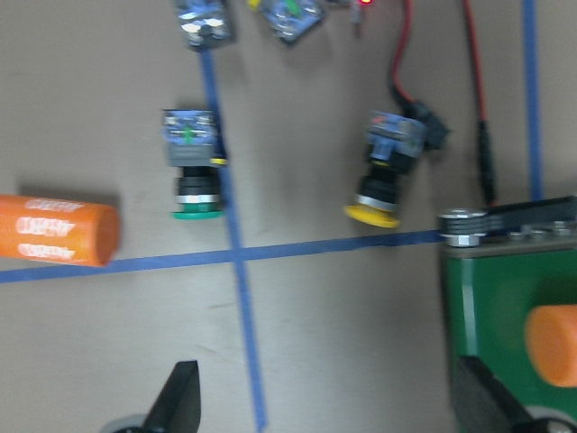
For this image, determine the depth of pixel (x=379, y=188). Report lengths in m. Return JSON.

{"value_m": 0.291}

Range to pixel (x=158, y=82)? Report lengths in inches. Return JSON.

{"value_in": 12.3}

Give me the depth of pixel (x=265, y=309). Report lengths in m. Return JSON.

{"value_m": 0.340}

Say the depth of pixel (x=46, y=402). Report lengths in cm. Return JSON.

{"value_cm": 35.2}

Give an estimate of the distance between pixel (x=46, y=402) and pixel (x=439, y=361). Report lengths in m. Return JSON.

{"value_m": 0.332}

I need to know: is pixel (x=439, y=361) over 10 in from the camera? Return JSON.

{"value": true}

